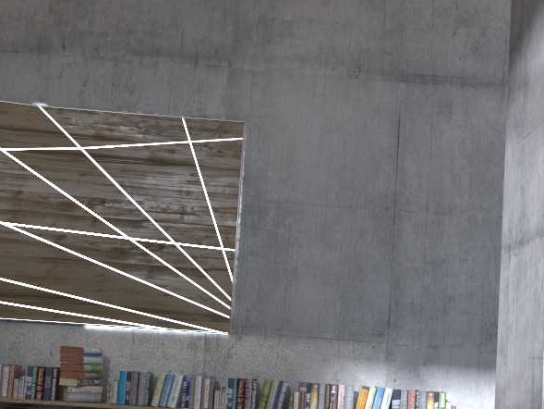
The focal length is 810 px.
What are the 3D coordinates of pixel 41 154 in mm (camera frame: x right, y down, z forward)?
(-1617, -338, 5796)

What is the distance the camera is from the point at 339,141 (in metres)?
5.91

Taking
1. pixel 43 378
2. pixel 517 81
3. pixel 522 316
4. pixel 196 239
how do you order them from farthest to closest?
pixel 196 239 > pixel 43 378 > pixel 517 81 > pixel 522 316

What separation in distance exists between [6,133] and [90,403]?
77.9 inches

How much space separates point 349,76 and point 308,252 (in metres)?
1.32

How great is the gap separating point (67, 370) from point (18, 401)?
36 cm

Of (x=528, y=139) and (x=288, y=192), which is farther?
(x=288, y=192)

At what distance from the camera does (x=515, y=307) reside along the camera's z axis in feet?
8.56

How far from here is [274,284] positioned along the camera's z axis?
18.8 ft

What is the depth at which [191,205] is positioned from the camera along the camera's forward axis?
19.0 ft

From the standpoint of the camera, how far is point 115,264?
568 centimetres

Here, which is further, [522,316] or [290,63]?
[290,63]

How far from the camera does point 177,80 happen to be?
19.6 feet

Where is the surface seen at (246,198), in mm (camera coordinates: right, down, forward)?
(-184, -38, 5833)

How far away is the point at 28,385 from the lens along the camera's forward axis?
17.4 ft

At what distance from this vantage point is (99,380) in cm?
541

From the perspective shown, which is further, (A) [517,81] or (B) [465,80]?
(B) [465,80]

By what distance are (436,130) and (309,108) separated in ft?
3.06

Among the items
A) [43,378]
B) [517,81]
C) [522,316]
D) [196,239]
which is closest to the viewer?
[522,316]

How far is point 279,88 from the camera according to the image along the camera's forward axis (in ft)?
19.6

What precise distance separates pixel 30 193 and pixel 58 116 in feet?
1.95

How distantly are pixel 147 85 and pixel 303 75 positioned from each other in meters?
1.13

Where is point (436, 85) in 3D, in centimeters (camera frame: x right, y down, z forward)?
(120, -86, 599)
